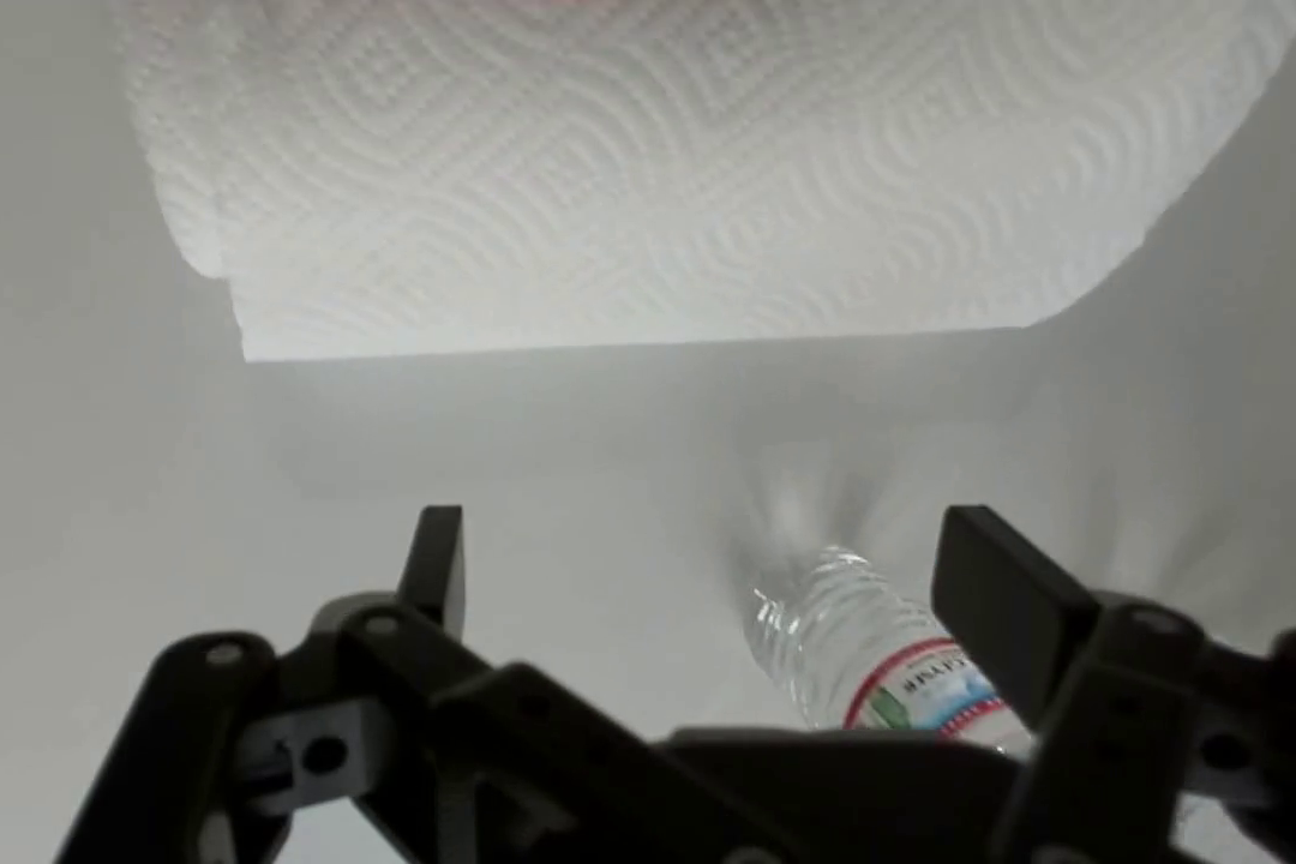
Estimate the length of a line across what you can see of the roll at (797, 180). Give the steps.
True size ≈ 28.9 cm
Edge pixels: (153, 180), (1193, 180)
Apparent size = 1193 - 153 = 1040 px
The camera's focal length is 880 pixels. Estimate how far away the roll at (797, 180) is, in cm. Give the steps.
Distance from the camera = focal length · true size / apparent size = 880 · 28.9 / 1040 = 24.5 cm
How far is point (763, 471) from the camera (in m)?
0.38
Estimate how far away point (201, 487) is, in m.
0.34
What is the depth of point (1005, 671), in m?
0.14
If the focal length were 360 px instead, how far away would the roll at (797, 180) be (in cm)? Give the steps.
Distance from the camera = focal length · true size / apparent size = 360 · 28.9 / 1040 = 10.0 cm
